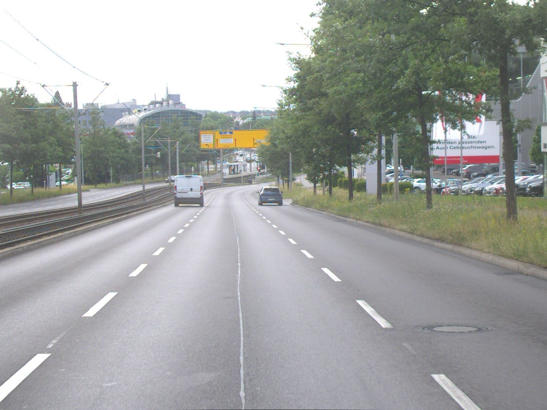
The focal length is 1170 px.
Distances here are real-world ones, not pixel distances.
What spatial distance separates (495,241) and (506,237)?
0.23 meters

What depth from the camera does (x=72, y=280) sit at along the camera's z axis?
18391 millimetres

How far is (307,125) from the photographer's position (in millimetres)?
75251

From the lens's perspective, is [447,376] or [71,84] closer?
[447,376]

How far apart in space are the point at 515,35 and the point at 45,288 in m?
13.8

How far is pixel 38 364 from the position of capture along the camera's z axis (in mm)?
9870

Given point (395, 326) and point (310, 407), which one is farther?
point (395, 326)

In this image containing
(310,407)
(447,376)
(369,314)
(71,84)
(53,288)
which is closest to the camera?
(310,407)

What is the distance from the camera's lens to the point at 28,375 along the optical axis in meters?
9.31

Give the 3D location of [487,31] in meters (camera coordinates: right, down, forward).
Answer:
(4.66, -3.76, 25.54)

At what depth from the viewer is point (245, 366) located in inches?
381

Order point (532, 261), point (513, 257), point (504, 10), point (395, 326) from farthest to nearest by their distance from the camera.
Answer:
point (504, 10), point (513, 257), point (532, 261), point (395, 326)

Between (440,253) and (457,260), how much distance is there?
8.07 ft

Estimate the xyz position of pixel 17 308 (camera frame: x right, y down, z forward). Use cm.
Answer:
(-316, 127, 1445)

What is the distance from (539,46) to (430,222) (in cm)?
768

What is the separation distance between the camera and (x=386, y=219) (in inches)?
1653

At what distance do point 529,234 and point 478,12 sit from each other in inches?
201

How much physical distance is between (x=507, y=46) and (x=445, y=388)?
18846 millimetres

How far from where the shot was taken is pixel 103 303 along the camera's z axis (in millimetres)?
14983

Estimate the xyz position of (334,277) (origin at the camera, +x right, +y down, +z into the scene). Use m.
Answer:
(1.01, 1.19, 19.35)

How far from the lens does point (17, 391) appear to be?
8.58 metres

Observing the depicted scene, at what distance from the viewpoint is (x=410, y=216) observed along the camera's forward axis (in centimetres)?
3850

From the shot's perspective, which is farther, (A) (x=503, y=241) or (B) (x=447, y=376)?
(A) (x=503, y=241)
